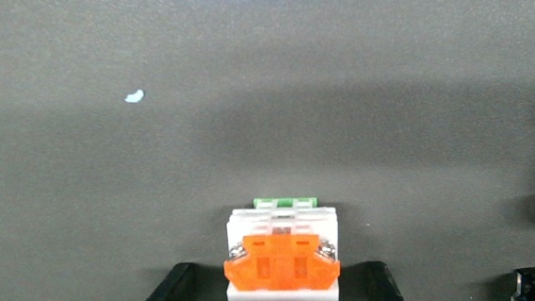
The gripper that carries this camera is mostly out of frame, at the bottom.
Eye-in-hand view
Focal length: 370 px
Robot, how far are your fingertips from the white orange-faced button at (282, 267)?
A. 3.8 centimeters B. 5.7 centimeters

B

